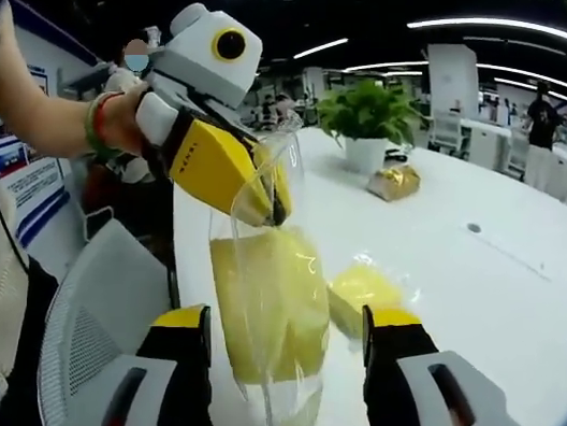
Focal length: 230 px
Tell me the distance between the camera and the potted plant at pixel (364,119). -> 618 mm
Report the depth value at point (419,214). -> 481 mm
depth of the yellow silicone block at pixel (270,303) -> 80 mm
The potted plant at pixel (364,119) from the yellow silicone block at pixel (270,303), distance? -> 673 mm
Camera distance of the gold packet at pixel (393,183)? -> 542 mm
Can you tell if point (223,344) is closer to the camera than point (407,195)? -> yes
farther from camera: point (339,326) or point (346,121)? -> point (346,121)
